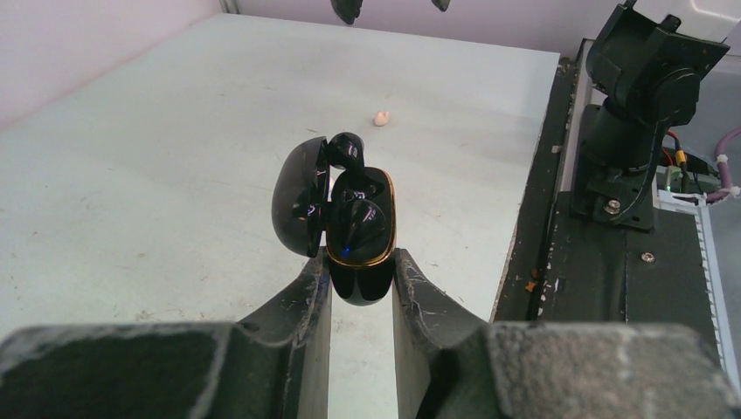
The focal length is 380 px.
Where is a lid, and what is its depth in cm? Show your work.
Location: (301, 185)
Opposite edges: (274, 191), (327, 198)
Apparent size = √((327 - 274)² + (198 - 191)²) = 53 px
True size ≈ 1.7 cm
Depth = focal length · true size / apparent size = 380 · 1.7 / 53 = 12.2 cm
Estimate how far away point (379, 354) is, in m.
0.28
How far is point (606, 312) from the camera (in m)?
0.29
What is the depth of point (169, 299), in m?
0.33
